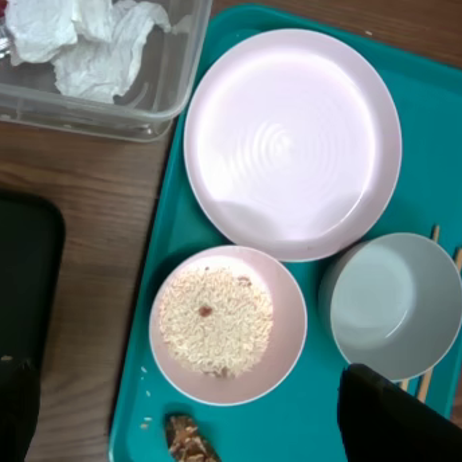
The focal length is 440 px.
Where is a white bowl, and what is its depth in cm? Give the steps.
Pixel: (391, 298)
Edge pixels: (336, 341), (456, 269)
Span in pixels = sqrt((456 - 336)^2 + (341 - 269)^2) = 140 px
Physical span: about 11.6 cm
Distance from the camera = focal length * physical span / span in pixels = 440 * 11.6 / 140 = 36.5 cm
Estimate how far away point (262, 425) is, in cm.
38.1
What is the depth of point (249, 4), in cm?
34.6
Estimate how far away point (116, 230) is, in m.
0.350
